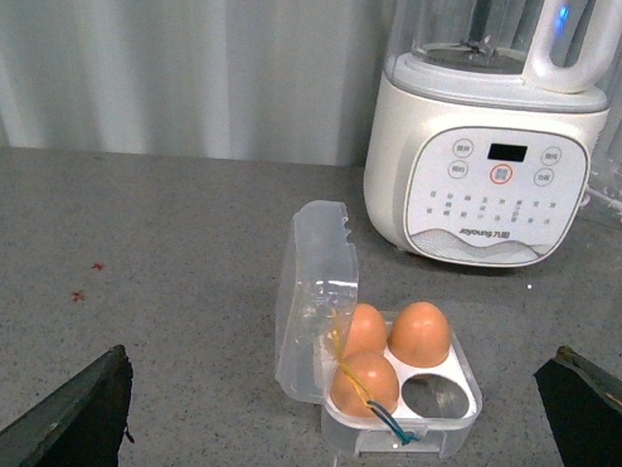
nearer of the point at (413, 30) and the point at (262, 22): the point at (413, 30)
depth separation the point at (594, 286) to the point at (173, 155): 9.0 inches
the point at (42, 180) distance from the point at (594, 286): 25.9 inches
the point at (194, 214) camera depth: 22.8 inches
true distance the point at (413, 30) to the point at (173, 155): 15.3 inches
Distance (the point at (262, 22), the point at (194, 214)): 10.5 inches
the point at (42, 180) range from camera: 25.2 inches
